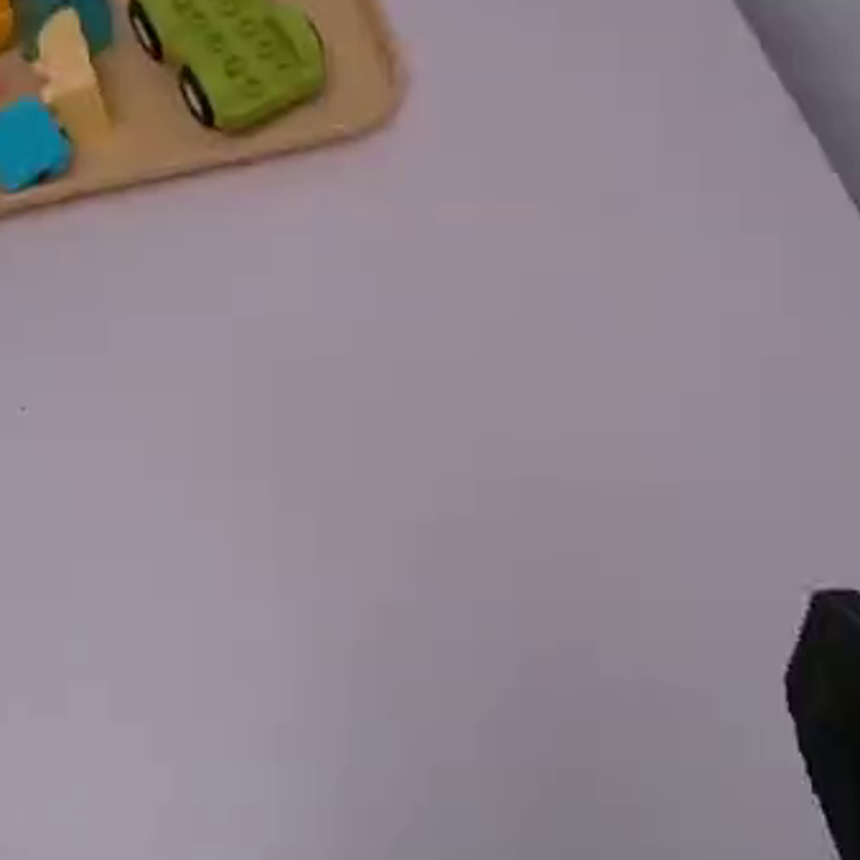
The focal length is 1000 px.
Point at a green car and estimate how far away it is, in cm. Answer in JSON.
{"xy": [248, 52], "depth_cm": 43.6}
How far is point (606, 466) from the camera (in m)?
0.36
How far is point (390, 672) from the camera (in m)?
0.33
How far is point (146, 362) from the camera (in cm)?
38.9
